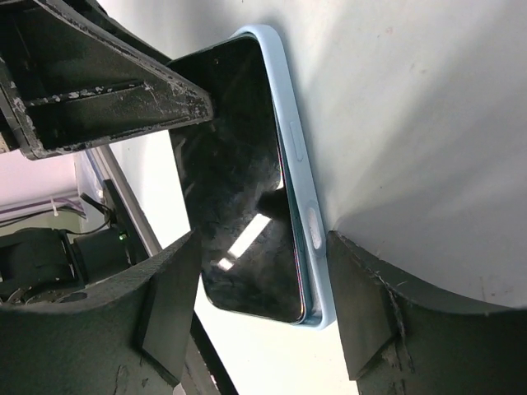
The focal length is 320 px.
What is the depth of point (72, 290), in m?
0.367
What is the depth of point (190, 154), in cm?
18.3
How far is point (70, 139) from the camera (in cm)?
15.7
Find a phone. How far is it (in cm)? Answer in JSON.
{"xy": [233, 162], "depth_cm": 16.5}
